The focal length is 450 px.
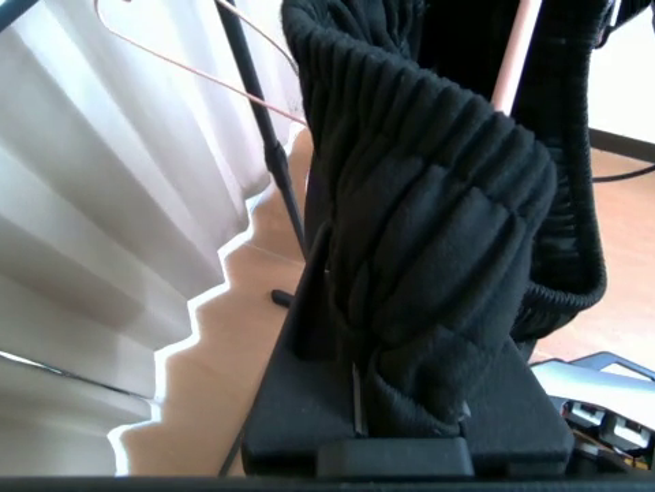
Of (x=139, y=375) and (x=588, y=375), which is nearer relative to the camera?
(x=588, y=375)

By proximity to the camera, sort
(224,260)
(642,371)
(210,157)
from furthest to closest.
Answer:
(224,260) → (210,157) → (642,371)

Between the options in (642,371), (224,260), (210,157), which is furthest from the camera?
(224,260)

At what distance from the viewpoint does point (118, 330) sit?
1.175m

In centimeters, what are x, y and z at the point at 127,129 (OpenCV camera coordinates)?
(-42.9, -25.1, 96.9)

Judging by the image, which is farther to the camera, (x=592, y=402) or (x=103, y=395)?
(x=103, y=395)

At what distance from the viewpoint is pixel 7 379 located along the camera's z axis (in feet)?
2.900

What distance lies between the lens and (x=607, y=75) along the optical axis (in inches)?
53.34

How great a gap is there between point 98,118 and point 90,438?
843mm

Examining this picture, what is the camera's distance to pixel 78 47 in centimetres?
79.6

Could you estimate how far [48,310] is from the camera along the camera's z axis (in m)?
0.937

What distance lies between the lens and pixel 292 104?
163.1 cm

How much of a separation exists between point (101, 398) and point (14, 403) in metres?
0.267

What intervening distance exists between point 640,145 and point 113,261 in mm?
1675

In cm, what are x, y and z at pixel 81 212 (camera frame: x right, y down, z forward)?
(-50.7, -6.9, 93.3)

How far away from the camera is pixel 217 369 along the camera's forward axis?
139.0 centimetres

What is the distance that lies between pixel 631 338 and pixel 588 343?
4.77 inches

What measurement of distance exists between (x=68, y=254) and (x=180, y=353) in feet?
1.935

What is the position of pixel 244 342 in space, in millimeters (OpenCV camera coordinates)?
(-261, 305, 1418)

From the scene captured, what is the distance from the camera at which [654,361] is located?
1.203m

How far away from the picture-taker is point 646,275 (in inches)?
52.18

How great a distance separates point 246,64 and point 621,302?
129.8 centimetres

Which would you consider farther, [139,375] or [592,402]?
[139,375]
